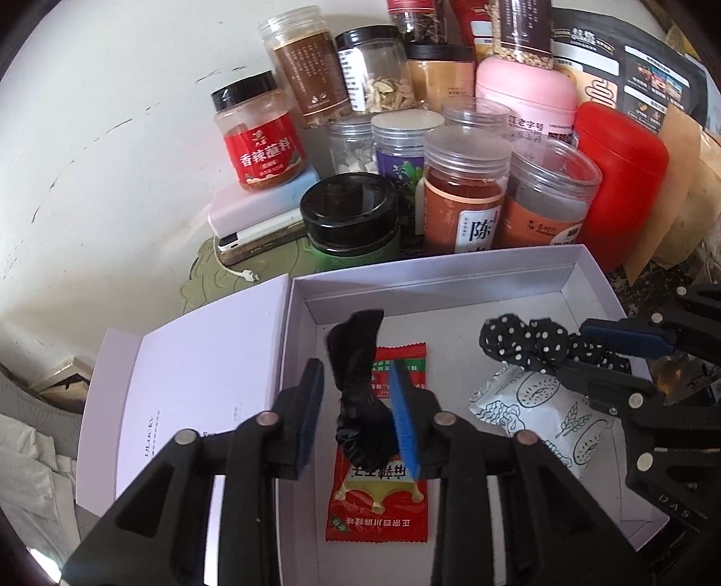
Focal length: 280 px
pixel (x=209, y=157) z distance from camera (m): 0.252
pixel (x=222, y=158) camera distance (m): 0.259
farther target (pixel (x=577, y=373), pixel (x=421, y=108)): pixel (x=421, y=108)
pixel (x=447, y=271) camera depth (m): 0.182
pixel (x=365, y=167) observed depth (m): 0.234
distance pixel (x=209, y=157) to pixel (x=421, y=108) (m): 0.227
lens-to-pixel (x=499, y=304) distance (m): 0.206
